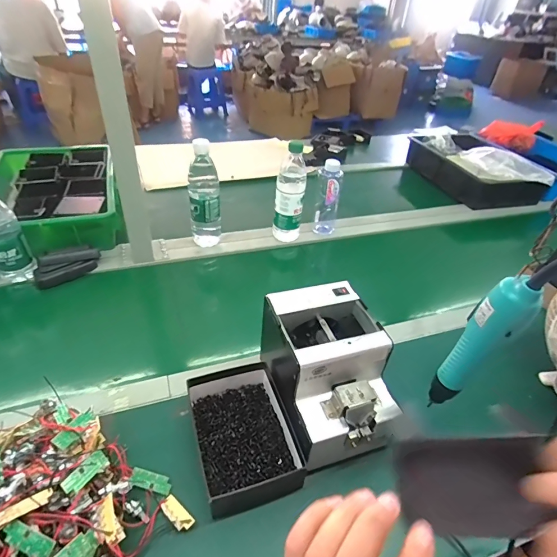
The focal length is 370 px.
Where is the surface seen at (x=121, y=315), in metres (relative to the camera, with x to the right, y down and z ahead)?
(-0.374, 0.088, 0.883)

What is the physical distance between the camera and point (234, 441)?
47.5cm

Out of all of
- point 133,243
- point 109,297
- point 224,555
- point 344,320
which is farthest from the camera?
point 109,297

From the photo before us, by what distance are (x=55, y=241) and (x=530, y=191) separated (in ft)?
4.005

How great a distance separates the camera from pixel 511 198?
1.116 meters

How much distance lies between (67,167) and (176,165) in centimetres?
30.1

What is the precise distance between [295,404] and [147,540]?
20.7 centimetres

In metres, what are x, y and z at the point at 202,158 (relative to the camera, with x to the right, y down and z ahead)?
(-0.153, -0.241, 0.744)

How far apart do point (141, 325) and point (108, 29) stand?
2.029ft

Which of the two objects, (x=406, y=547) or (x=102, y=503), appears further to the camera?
(x=102, y=503)

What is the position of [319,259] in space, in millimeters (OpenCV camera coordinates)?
(114, -54, 1036)

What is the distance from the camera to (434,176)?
4.128 ft

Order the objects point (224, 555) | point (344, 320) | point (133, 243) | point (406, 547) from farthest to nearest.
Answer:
point (133, 243)
point (344, 320)
point (224, 555)
point (406, 547)

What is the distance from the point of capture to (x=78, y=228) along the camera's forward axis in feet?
2.461

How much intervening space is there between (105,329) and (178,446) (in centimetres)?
51.5

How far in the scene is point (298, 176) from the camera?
0.808 meters

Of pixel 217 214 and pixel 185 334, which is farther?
pixel 185 334

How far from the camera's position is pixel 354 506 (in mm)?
211

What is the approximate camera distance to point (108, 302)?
2.794 ft

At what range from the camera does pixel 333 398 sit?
44.7 cm

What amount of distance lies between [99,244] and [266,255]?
37.0 cm

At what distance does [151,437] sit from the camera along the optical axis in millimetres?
488

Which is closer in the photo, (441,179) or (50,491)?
(50,491)
